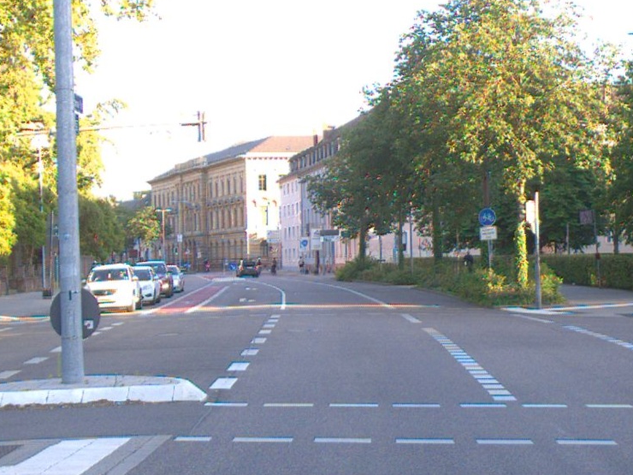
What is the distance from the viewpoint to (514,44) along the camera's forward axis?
44.2m

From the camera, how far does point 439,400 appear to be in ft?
50.9

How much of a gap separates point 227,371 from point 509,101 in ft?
73.9

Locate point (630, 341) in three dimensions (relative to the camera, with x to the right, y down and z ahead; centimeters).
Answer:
(569, 180, 2478)

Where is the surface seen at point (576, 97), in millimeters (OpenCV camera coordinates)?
(7891, -4031, 41503)

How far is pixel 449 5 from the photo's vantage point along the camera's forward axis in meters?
52.2

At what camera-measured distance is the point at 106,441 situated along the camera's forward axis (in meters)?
11.9

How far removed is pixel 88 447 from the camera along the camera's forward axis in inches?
455

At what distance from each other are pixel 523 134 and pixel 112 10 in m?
13.0

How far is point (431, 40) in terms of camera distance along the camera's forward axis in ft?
166

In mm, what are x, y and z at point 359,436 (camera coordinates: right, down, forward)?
(386, 1679, 12203)

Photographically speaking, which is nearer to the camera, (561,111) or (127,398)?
(127,398)

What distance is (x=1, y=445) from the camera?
12105mm

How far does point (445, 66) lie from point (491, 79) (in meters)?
2.91

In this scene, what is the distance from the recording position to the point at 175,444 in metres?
11.7

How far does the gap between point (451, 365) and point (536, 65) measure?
74.7 feet

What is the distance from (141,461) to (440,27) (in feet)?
138

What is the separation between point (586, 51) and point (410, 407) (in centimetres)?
2872

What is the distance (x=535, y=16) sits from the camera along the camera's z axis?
145ft
